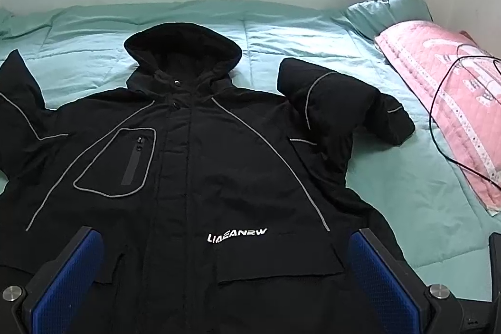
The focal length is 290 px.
Identify whichever of the hood and the green pillow at pixel (373,16) lies farther from the camera.
Answer:
the green pillow
So how far is the garment at pixel (225,321) from the hood at pixel (183,55), in inches?
Answer:
22 inches
Can you estimate how wide the hood actually is, in inches?
Answer:
9 inches
